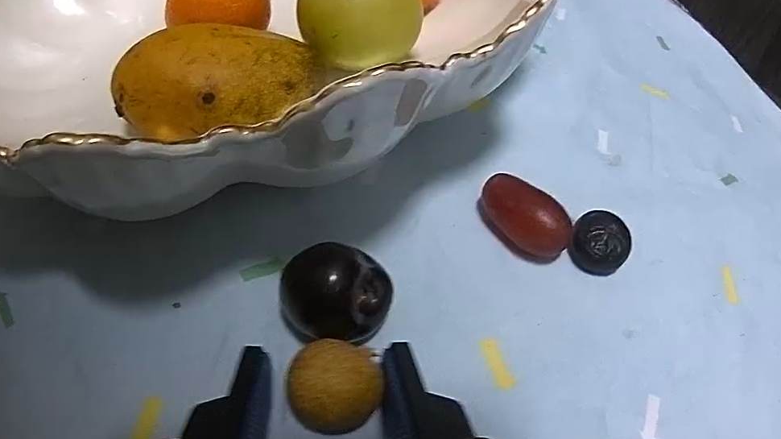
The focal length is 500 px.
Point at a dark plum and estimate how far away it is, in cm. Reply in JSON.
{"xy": [335, 291], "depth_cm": 11.7}
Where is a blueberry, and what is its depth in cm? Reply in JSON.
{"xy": [601, 242], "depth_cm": 13.7}
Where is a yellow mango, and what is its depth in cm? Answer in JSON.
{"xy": [212, 78], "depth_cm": 14.7}
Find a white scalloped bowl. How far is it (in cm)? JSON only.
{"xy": [11, 30], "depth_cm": 20.3}
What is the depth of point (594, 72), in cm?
20.4
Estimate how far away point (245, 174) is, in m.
0.115
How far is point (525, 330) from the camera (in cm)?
13.1
